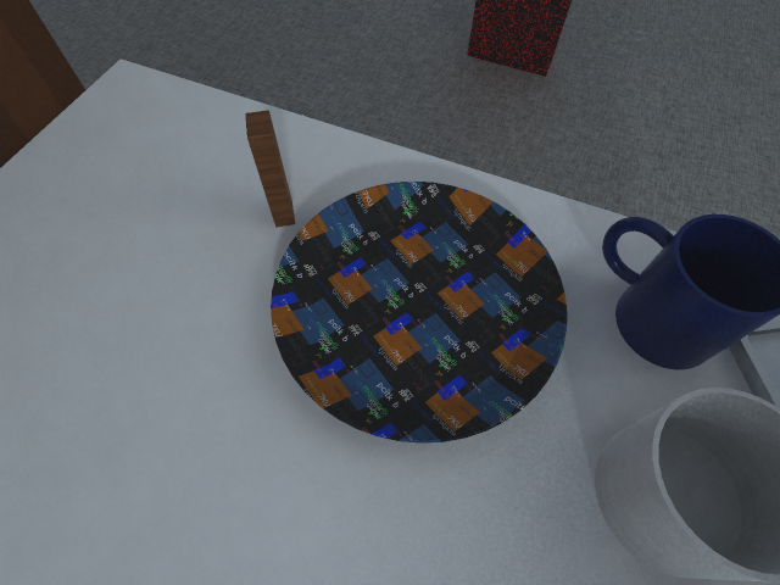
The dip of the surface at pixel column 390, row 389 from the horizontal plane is 0°.
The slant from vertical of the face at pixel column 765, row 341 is 90°.
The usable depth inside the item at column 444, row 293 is 0.7 inches.
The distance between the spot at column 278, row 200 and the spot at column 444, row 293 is 5.9 inches.
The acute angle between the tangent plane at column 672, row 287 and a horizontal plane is 90°.
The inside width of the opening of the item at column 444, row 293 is 8.3 inches.
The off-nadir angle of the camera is 29°.
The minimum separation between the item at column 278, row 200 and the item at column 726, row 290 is 9.5 inches.
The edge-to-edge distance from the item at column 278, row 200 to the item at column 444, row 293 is 0.8 inches.
